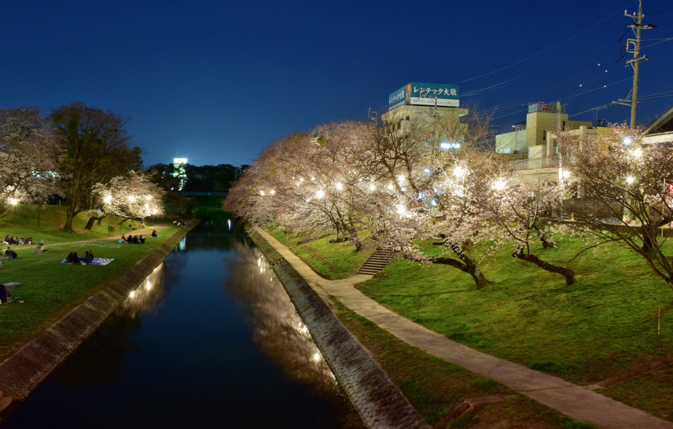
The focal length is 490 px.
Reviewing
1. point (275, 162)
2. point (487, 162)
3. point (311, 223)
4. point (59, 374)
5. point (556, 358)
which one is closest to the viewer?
point (556, 358)

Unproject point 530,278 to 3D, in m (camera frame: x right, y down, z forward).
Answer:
(8.85, 2.91, 22.57)

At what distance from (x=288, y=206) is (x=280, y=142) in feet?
107

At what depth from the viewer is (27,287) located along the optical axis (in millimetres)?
24889

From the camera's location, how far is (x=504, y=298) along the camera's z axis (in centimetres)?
2121

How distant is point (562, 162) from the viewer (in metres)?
33.9

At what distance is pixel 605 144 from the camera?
36259mm

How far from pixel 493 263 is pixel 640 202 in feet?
40.8

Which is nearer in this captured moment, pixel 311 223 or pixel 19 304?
pixel 19 304

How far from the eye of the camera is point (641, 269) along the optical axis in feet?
63.3

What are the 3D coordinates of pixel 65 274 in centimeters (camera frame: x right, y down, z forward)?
(-1645, 366, 2952)

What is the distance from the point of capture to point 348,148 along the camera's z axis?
127ft

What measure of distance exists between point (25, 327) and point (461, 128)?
93.5 feet

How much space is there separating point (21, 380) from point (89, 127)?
42.5 meters

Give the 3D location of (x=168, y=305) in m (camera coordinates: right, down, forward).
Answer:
(-10.49, 5.71, 30.42)

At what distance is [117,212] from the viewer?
59423 mm

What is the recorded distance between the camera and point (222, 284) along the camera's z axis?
37925 millimetres

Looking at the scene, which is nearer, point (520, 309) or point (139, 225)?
point (520, 309)

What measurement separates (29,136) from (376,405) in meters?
47.0

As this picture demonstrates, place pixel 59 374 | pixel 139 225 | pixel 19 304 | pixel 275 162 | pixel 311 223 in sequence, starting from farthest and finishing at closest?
pixel 139 225, pixel 275 162, pixel 311 223, pixel 19 304, pixel 59 374

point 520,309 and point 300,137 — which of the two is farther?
point 300,137

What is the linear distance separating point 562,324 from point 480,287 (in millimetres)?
6682

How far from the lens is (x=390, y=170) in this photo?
25800 mm
